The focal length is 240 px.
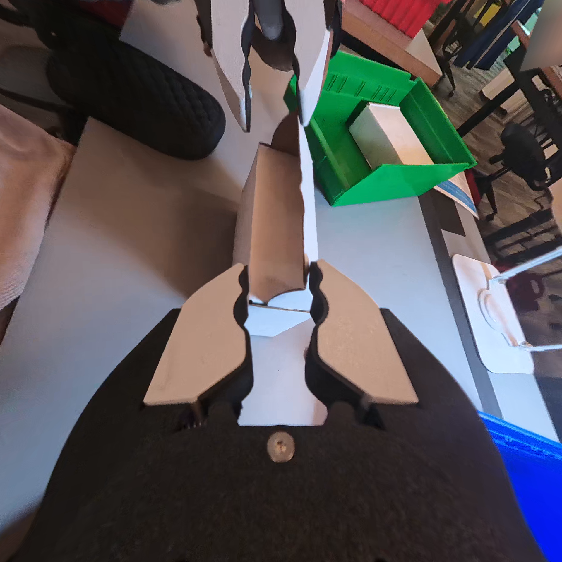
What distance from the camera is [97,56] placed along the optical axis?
0.274 m

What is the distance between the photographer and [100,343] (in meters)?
0.199

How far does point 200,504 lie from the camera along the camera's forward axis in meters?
0.042

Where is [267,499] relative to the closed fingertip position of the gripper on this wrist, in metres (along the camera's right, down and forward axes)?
(-0.002, 0.048, -0.102)

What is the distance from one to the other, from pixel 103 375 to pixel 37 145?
0.773 feet

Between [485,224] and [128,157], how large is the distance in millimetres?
2976

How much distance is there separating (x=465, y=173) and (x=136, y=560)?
2553mm

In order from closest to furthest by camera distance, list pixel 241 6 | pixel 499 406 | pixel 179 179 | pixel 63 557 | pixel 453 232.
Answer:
pixel 63 557
pixel 241 6
pixel 179 179
pixel 499 406
pixel 453 232

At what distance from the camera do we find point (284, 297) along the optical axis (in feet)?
0.502

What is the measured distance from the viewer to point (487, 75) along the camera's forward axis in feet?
13.570

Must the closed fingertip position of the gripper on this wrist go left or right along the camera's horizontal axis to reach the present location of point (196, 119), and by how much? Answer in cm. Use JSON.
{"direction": "left", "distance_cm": 10.7}

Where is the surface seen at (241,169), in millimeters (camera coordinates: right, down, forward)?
(-56, -155, 329)

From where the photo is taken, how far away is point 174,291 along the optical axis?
237mm

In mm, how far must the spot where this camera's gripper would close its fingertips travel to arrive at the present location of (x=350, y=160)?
394

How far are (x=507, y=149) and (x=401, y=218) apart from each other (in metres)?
2.387

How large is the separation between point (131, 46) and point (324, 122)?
31.5cm

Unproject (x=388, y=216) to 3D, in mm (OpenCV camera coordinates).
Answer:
(199, -119, 436)

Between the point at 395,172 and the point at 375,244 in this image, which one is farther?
the point at 375,244

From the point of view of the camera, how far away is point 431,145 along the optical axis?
471 mm

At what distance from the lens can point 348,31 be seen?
0.595m

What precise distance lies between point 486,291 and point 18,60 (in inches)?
32.36

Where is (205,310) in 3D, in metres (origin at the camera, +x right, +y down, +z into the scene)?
(-0.030, 0.012, 0.092)

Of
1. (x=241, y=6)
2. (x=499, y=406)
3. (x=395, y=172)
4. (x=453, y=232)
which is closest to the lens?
(x=241, y=6)

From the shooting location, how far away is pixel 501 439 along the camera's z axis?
262mm

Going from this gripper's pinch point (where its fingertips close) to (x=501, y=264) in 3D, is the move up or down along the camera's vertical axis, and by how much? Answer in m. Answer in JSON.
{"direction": "up", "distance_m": 0.105}

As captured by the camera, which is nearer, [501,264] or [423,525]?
[423,525]

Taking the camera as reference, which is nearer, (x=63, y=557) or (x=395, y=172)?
(x=63, y=557)
